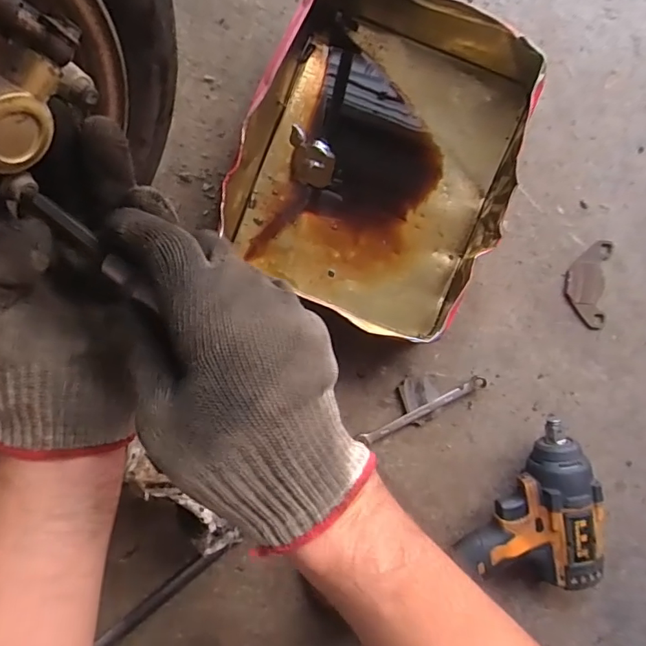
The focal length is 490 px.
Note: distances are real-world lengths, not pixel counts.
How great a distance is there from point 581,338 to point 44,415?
1.520ft

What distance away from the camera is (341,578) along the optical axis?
19.6 cm

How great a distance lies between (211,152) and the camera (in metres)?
0.458

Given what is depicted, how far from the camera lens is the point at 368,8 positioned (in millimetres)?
435

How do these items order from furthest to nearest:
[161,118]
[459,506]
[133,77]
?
[459,506], [161,118], [133,77]

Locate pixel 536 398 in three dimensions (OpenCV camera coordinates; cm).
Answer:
(21.4, 7.5, 48.5)

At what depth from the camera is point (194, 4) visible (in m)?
0.442

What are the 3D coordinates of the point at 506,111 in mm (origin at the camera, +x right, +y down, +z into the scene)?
(171, -198, 454)

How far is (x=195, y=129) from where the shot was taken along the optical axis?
45.5cm

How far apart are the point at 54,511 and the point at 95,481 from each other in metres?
0.022

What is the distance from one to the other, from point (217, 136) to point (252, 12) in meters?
0.117

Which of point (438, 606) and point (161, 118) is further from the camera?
point (161, 118)

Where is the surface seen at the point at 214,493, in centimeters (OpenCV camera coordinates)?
(-4.3, 6.8, 19.4)

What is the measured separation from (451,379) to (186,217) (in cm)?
30.1

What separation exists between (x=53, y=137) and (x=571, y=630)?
2.099 feet

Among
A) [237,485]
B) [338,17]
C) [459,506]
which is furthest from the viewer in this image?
[459,506]

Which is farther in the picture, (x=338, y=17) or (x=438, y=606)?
(x=338, y=17)

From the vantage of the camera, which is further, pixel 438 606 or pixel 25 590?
pixel 25 590

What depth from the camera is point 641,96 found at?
18.54 inches

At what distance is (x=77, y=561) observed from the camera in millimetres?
248

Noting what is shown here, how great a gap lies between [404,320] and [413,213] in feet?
0.337

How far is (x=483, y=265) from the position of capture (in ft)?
1.545

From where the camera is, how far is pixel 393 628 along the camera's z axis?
200 mm
